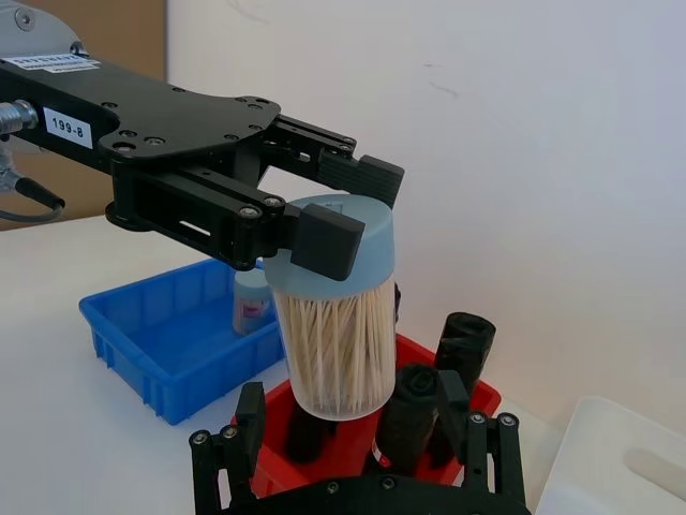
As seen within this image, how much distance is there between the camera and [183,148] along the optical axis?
0.13 metres

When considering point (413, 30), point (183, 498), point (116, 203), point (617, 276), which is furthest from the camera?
point (413, 30)

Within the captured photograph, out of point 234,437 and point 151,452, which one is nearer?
point 234,437

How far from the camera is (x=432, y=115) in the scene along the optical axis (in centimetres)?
51.7

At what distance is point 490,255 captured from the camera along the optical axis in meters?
0.52

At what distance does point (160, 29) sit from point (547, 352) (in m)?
0.84

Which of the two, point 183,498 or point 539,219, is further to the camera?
point 539,219

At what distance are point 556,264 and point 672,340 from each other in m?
0.13

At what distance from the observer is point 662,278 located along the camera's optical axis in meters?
0.41

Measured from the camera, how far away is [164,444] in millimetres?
408

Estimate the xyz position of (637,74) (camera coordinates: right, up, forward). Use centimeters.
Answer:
(27.1, 16.8, 38.3)

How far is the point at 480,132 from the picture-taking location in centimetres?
48.7

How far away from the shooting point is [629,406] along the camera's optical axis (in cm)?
46.4

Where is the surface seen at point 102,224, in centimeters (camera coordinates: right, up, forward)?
(-43.2, 6.0, 75.9)

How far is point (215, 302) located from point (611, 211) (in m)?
0.51

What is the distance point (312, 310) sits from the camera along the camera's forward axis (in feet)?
0.47

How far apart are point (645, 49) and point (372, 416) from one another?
0.45 m

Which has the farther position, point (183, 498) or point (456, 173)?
point (456, 173)

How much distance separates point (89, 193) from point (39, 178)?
8.6 cm

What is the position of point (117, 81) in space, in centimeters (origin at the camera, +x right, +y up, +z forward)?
(-8.5, 6.7, 15.9)

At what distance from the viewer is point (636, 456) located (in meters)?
0.40

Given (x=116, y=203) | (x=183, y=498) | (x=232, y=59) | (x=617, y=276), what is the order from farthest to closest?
(x=232, y=59), (x=617, y=276), (x=183, y=498), (x=116, y=203)

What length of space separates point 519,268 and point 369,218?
0.41 meters
